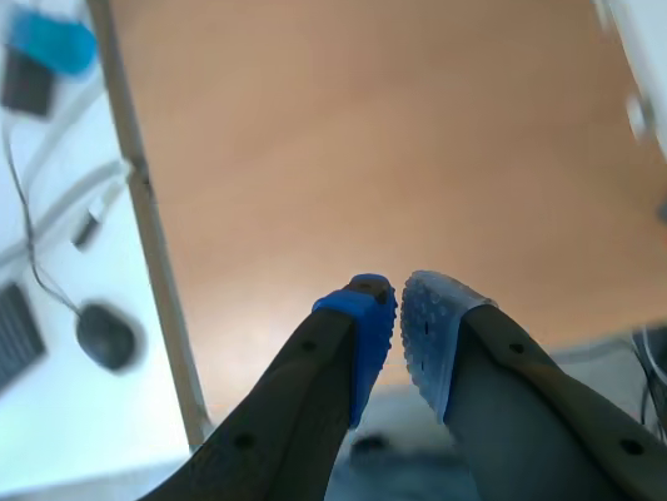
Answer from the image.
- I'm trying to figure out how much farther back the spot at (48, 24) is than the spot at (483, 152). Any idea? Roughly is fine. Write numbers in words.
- Seven inches
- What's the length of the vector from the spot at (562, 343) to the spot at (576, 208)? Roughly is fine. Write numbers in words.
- Four inches
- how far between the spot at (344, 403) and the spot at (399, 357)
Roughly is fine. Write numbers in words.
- Fourteen inches
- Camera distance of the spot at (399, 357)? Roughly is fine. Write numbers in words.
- Eighteen inches
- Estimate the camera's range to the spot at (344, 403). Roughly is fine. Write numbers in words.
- Four inches
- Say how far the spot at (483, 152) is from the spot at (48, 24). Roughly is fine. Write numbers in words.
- Twenty-one inches
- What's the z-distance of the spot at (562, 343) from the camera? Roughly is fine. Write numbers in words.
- Fifteen inches
